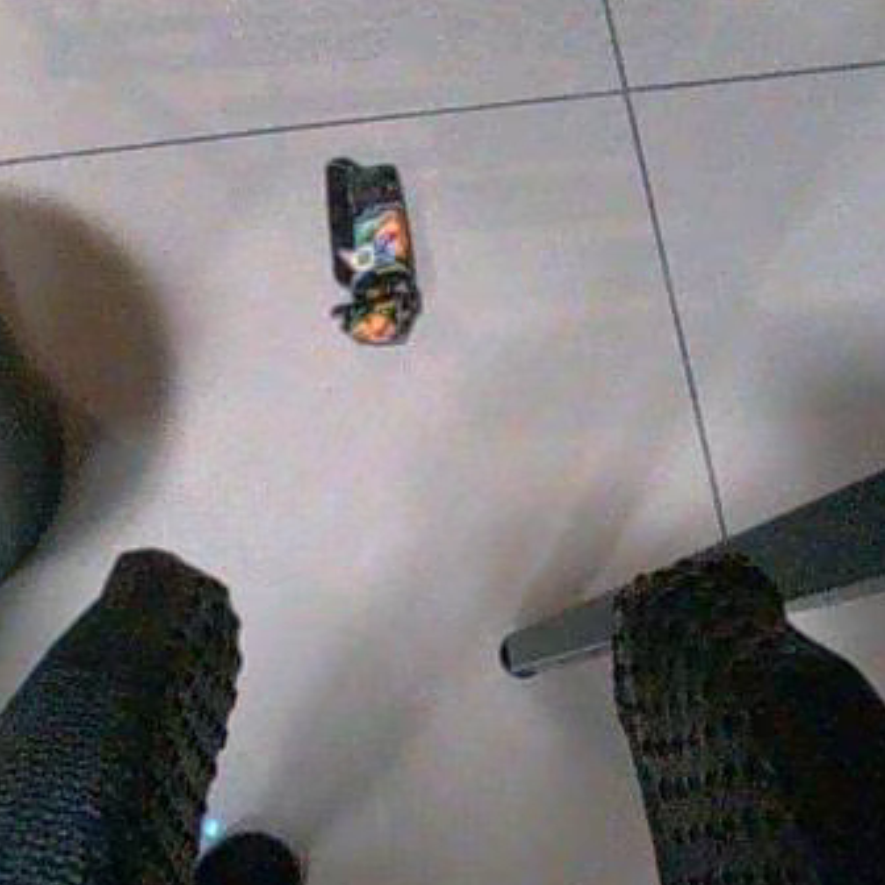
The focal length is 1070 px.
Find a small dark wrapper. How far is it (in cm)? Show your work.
Position in the image: (372, 246)
Opposite edges: (365, 164), (381, 345)
Size in the image = √((381 - 365)² + (345 - 164)²) = 182 px
True size ≈ 12.1 cm
Distance from the camera = focal length × true size / size in the image = 1070 × 12.1 / 182 = 71.1 cm
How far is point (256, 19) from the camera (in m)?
0.728
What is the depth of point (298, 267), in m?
0.696
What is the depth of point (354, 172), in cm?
68.7
